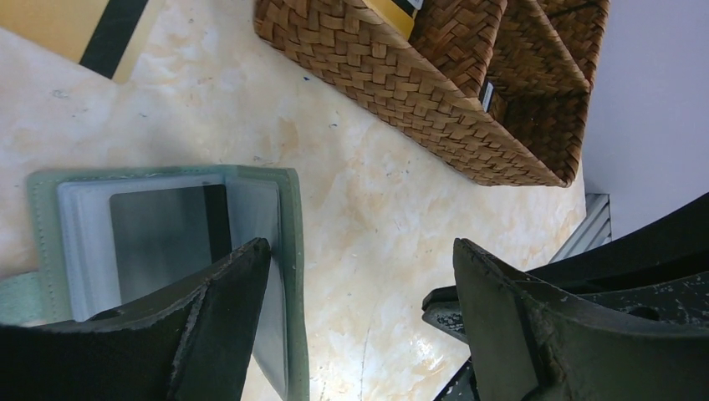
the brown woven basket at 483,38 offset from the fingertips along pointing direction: 0.132 m.
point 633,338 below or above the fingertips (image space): Below.
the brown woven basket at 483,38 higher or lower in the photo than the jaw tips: Higher.
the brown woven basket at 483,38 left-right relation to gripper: Right.
